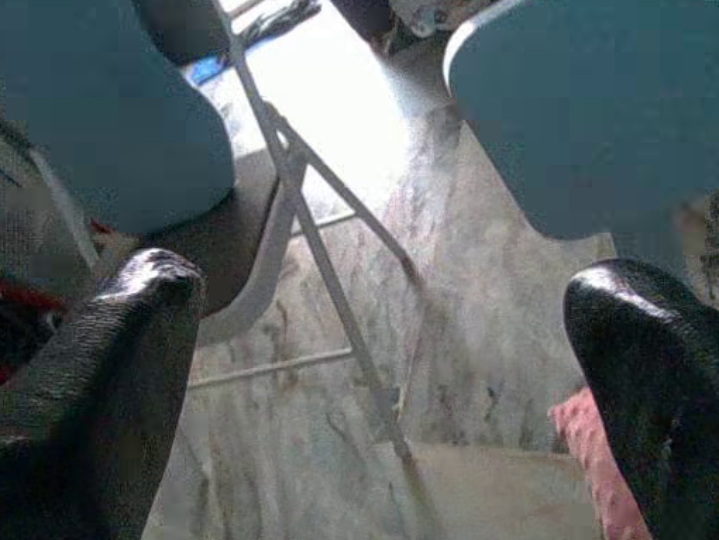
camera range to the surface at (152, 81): 786 mm
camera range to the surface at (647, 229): 447 mm
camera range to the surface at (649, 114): 383 mm
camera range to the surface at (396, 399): 1020 mm
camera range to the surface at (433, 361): 1031 mm
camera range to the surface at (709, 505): 67 mm
